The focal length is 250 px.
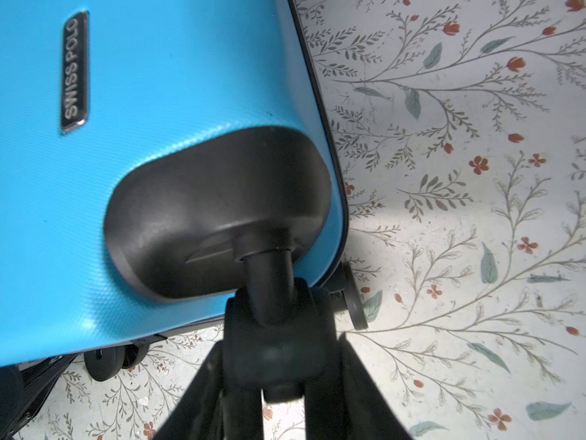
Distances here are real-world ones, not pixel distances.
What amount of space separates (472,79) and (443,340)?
0.248 m

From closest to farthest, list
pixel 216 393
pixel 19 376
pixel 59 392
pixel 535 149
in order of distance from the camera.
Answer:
pixel 216 393
pixel 19 376
pixel 535 149
pixel 59 392

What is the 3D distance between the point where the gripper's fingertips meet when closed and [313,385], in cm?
2.7

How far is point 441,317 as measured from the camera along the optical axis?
237mm

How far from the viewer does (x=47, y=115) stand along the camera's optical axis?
92mm

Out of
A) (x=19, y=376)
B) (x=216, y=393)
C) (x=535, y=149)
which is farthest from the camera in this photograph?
(x=535, y=149)

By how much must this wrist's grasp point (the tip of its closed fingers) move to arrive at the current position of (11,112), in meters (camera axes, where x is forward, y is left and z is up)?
(0.003, 0.114, 0.091)

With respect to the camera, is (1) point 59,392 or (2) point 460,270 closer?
(2) point 460,270

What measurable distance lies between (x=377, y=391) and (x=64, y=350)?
10.4cm

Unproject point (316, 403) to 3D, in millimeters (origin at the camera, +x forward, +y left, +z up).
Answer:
(72, -7, -49)

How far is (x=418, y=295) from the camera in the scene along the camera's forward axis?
245 millimetres

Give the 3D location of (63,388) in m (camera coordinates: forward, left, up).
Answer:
(0.331, 0.318, -0.218)

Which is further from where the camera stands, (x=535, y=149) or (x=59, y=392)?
(x=59, y=392)

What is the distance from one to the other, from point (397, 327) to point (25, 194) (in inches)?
10.90

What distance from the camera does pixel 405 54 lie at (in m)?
0.283

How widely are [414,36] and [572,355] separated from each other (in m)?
0.320

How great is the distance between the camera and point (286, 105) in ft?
0.234

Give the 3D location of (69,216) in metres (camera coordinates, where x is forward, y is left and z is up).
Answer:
(0.080, 0.075, 0.001)

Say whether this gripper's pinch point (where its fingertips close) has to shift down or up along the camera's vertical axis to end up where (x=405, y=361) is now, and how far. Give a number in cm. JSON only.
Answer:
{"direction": "down", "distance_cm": 7.6}

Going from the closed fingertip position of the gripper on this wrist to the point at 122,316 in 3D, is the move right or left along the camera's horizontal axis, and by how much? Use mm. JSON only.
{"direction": "left", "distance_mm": 53}

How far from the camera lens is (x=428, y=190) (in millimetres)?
257

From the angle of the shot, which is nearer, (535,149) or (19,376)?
(19,376)

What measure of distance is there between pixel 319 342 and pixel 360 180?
0.228 meters

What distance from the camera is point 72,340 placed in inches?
3.11

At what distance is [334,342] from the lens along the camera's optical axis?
73 millimetres

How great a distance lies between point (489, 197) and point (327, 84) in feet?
0.683

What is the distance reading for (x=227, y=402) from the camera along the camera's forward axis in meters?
0.068
